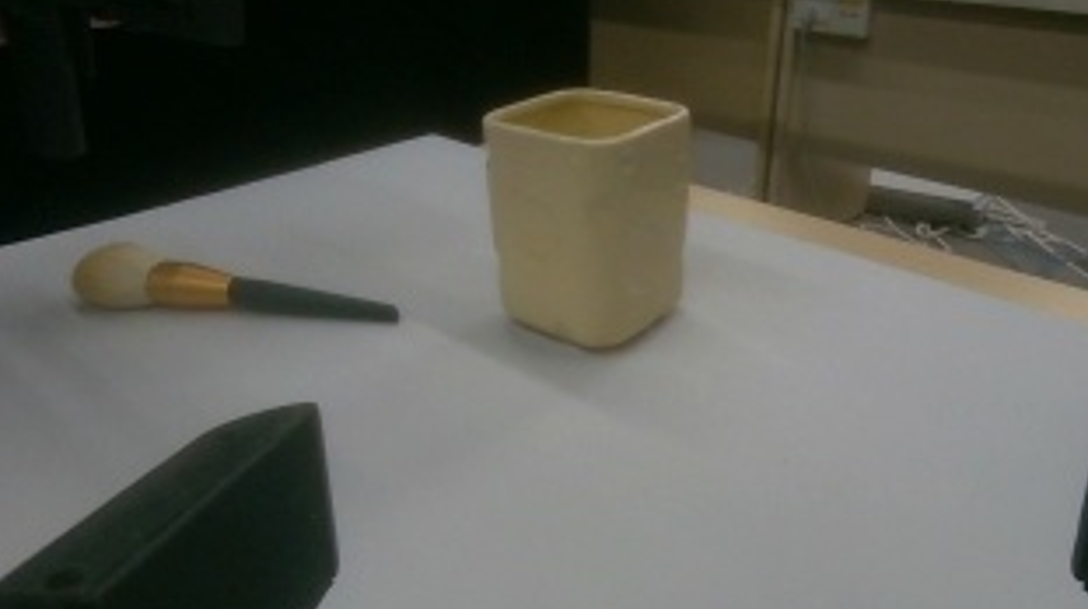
<question>Would a rightward swipe starting at the copper ferrule, as seen by the camera, head toward the cup?
Options: yes | no</question>
<answer>yes</answer>
<question>Before grasping, the arm should get the copper ferrule into the image centre. Should the camera yaw right or left?
Options: left | right</question>
<answer>left</answer>
